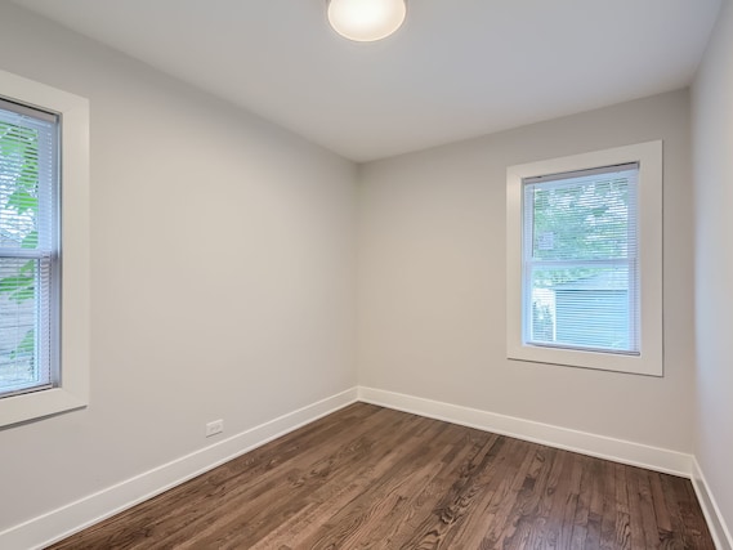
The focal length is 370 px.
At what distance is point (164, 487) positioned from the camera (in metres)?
2.18

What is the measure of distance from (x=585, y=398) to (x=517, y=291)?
0.92 m

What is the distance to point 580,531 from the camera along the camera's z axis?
1958mm

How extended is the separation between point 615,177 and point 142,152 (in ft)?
10.5

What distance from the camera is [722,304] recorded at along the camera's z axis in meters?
1.86

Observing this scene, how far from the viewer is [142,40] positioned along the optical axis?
192 cm

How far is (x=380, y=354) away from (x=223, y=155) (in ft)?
7.94

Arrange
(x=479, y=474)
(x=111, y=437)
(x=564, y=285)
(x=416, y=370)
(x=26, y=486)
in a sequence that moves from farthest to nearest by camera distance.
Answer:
(x=416, y=370) → (x=564, y=285) → (x=479, y=474) → (x=111, y=437) → (x=26, y=486)

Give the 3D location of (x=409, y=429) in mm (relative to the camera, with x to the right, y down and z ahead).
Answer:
(362, 1342, 3219)

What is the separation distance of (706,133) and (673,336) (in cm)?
128

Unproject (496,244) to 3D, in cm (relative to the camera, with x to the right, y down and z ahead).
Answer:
(110, -26, 319)

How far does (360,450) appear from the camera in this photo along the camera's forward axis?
2809mm

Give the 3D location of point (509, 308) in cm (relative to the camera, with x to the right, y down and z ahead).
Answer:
(118, 28, 312)

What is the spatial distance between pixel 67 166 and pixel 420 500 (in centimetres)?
264

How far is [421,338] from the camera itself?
360 cm

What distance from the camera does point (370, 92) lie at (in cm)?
251

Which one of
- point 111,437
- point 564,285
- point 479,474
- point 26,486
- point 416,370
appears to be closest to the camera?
point 26,486

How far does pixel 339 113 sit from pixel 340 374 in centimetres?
244

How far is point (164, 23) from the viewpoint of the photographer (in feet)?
5.92

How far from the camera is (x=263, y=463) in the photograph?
2559mm

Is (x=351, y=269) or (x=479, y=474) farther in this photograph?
(x=351, y=269)

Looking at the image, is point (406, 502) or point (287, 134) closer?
point (406, 502)

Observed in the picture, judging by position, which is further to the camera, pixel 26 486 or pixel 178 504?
pixel 178 504
